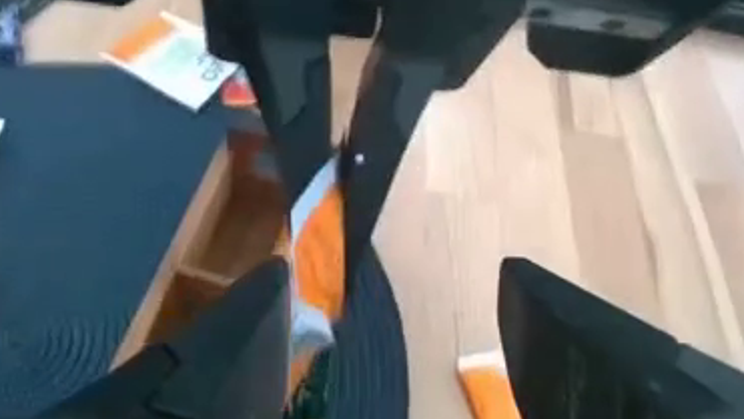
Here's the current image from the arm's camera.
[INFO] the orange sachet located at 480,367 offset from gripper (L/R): right 6.9 cm
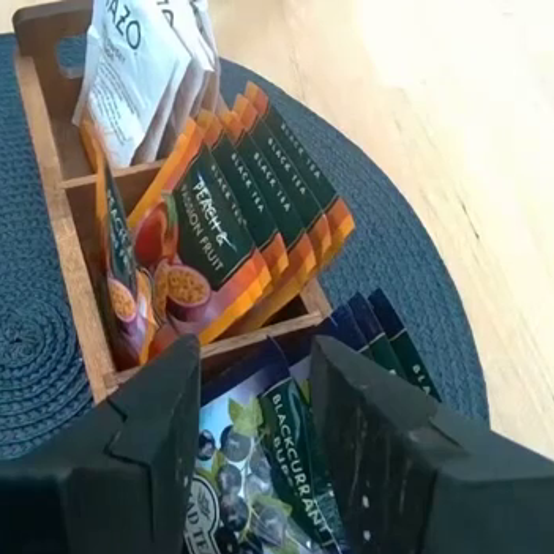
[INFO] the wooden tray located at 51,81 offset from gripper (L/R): left 7.9 cm
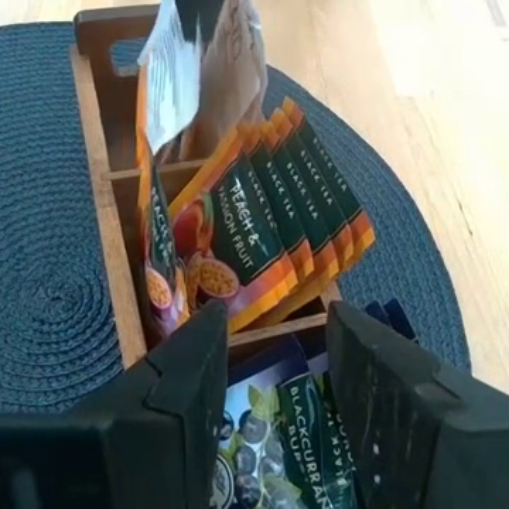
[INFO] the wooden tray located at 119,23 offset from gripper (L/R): left 6.4 cm
